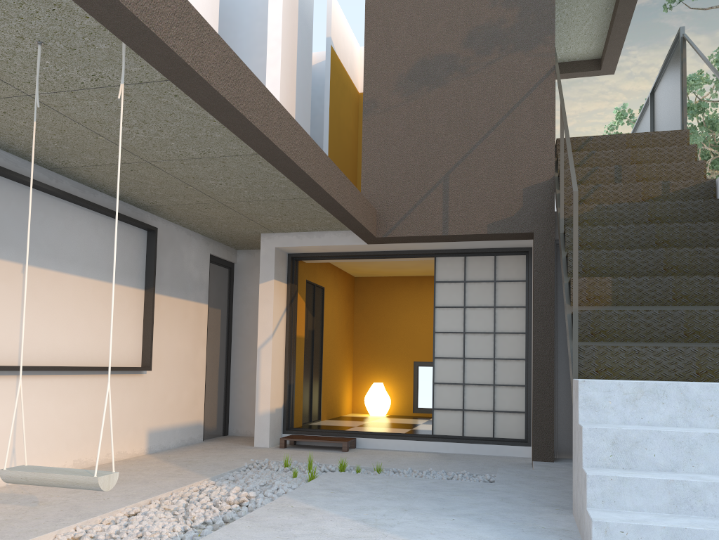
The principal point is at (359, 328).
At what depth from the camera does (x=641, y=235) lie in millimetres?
4309

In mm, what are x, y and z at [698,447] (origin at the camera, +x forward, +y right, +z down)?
(2756, 1509, 528)

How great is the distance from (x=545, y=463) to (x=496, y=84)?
3367mm

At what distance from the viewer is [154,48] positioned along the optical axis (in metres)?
2.39

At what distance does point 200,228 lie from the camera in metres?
6.26

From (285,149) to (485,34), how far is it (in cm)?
310

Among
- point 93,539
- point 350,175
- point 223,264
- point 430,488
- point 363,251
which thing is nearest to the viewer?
point 93,539

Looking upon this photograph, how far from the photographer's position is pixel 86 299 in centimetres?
479

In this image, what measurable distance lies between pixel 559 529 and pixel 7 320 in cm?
359

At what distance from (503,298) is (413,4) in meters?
2.93

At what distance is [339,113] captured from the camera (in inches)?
338

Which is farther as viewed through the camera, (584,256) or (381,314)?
(381,314)

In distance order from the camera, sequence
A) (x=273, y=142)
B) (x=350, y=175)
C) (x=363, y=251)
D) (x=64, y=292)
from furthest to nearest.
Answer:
(x=350, y=175) > (x=363, y=251) > (x=64, y=292) > (x=273, y=142)

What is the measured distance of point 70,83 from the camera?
3.04 m

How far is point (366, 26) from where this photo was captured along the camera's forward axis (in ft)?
19.5

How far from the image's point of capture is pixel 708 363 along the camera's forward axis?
3254 mm

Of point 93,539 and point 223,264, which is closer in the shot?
point 93,539

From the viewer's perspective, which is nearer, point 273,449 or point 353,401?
point 273,449

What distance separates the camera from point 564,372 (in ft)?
18.7

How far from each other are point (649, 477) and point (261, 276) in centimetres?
453

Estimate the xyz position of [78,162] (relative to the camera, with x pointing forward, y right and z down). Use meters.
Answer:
(4.24, -1.92, -1.14)

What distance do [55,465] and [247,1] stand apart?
19.4 ft

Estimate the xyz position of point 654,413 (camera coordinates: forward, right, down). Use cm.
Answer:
(299, 142, 41)
